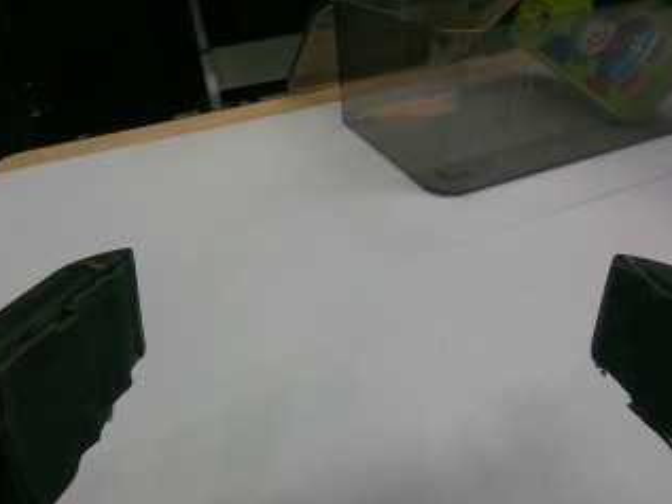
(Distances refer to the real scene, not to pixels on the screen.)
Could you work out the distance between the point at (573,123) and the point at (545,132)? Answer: about 0.9 in
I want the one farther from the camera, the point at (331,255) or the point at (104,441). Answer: the point at (331,255)
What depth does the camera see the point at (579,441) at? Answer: about 6.5 in
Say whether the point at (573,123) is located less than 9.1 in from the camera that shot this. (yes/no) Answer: no
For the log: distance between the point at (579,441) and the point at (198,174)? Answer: about 11.4 in
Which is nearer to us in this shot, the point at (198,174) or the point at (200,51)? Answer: the point at (198,174)
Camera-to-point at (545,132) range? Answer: about 11.5 in
